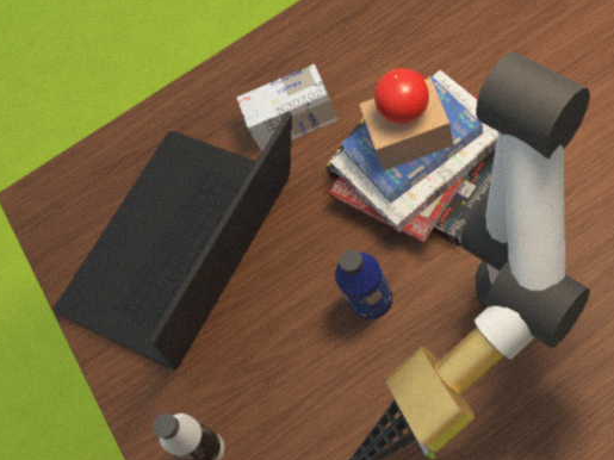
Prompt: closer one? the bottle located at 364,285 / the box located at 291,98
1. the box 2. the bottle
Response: 2. the bottle

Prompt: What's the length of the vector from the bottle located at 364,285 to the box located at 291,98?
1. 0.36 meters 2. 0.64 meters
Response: 1. 0.36 meters

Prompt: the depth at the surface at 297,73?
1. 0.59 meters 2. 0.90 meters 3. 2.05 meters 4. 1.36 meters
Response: 4. 1.36 meters

